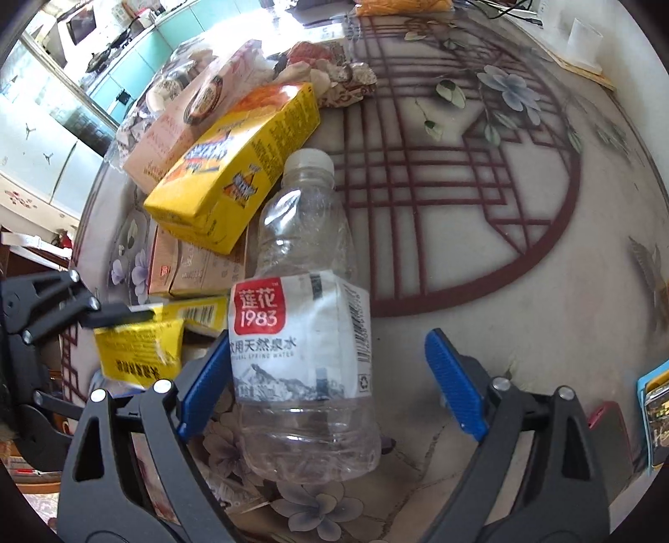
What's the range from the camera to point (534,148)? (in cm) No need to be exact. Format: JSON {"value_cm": 15}
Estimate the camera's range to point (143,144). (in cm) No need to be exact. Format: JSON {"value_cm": 14}
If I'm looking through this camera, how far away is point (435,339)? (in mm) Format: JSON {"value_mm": 102}
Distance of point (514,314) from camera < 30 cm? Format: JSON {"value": true}
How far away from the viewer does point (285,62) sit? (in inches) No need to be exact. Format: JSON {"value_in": 7}
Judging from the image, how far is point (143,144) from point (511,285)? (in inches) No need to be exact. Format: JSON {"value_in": 11}
